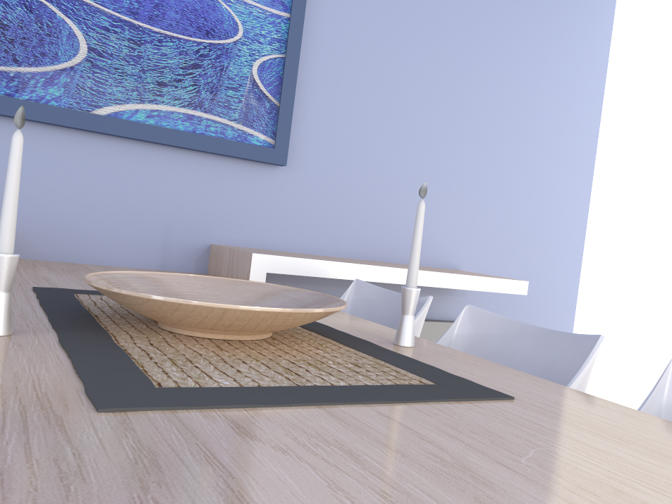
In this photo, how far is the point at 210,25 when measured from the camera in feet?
7.77

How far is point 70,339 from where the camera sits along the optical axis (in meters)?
0.96

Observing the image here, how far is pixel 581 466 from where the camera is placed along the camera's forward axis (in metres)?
0.66

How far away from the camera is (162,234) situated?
7.93 feet

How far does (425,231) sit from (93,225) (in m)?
1.50

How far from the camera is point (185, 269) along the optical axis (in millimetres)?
2468

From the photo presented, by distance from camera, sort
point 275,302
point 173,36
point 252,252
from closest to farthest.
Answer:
point 275,302
point 252,252
point 173,36

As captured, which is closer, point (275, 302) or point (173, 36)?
point (275, 302)

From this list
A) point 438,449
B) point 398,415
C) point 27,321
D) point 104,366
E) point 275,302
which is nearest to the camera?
point 438,449

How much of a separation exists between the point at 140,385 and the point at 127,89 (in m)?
1.74

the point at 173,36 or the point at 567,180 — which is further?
the point at 567,180

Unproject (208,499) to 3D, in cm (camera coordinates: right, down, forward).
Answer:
(-10, 19, 47)

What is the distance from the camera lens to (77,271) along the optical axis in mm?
1995

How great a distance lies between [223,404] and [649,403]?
0.82m

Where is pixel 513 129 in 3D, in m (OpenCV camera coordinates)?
(0.92, -0.64, 3.24)

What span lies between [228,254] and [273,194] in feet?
1.37

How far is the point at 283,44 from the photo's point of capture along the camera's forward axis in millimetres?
2517

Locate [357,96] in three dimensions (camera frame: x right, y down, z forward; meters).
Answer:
(0.10, -0.69, 2.78)

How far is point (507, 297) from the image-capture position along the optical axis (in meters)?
3.31

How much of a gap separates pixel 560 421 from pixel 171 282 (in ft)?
2.85

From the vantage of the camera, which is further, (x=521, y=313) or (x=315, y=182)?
(x=521, y=313)

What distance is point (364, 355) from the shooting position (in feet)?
3.72

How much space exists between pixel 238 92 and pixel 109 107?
0.49 meters
